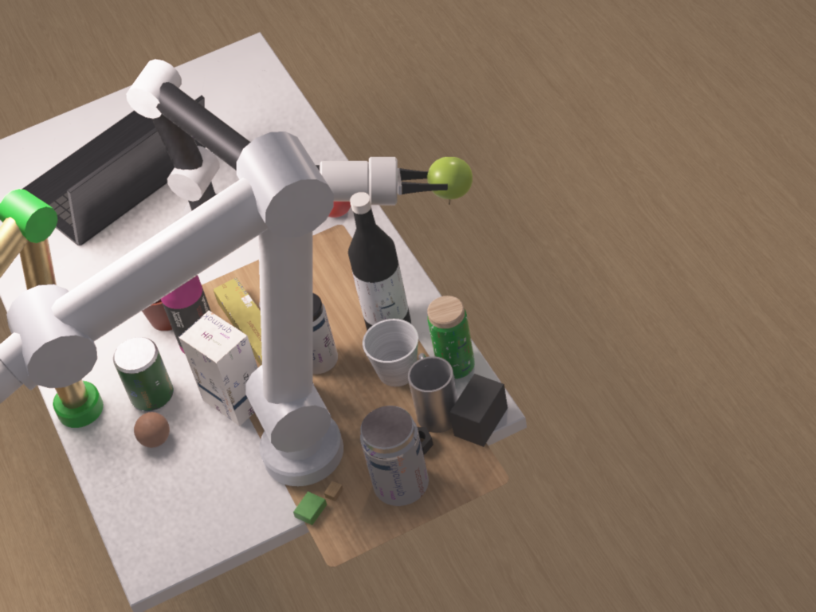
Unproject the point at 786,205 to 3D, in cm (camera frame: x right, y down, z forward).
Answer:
(87.5, -23.1, 376.6)

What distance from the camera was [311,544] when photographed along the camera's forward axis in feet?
10.965

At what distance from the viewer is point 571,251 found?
376.7 cm

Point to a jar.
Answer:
[451, 334]

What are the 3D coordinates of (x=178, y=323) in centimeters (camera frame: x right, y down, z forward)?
(-37.6, 2.8, 266.6)

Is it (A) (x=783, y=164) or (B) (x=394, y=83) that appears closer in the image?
(A) (x=783, y=164)

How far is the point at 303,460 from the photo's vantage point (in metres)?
2.516

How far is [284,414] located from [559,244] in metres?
1.515

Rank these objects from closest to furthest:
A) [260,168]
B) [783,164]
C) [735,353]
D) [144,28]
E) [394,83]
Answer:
[260,168] → [735,353] → [783,164] → [394,83] → [144,28]

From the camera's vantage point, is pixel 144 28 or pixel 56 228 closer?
pixel 56 228

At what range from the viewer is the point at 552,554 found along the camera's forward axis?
3.248m

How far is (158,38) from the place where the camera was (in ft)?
14.731

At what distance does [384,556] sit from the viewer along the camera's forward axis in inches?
129.89

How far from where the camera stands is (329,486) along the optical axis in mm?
2506

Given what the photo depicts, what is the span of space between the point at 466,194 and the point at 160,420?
151.5 cm

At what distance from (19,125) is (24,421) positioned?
1011 mm

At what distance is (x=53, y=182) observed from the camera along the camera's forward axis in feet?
9.986

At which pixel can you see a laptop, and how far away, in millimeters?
(108,181), 2841 millimeters

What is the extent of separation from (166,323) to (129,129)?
20.65 inches
